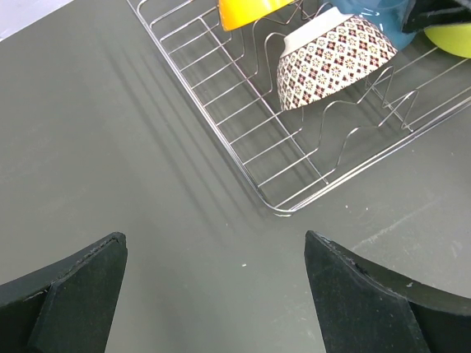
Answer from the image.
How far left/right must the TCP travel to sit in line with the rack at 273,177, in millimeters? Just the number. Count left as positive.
-69

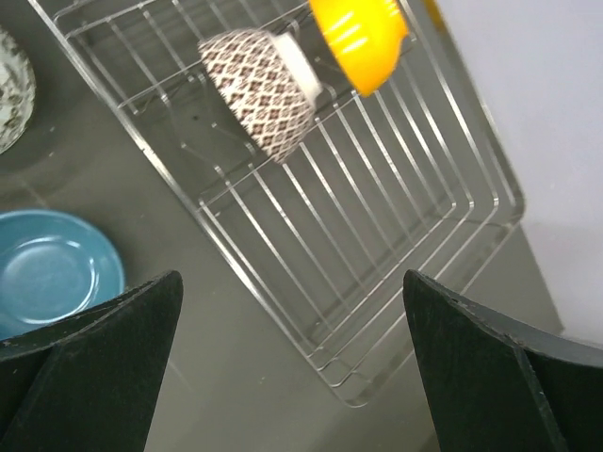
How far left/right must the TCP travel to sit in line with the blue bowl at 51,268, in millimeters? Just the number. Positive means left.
201

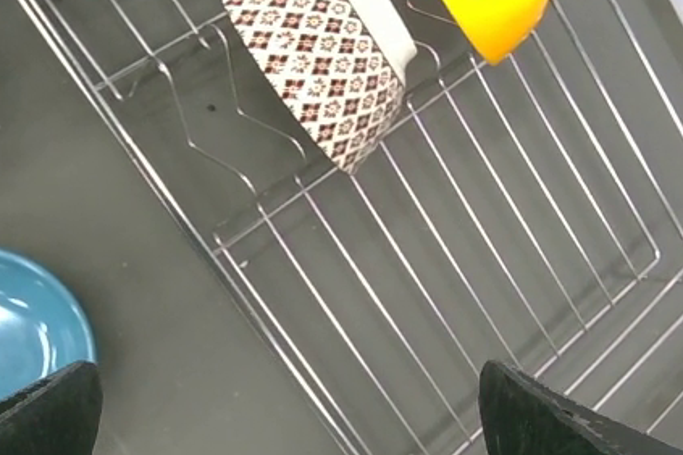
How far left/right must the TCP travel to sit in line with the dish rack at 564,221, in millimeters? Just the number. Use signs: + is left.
-195

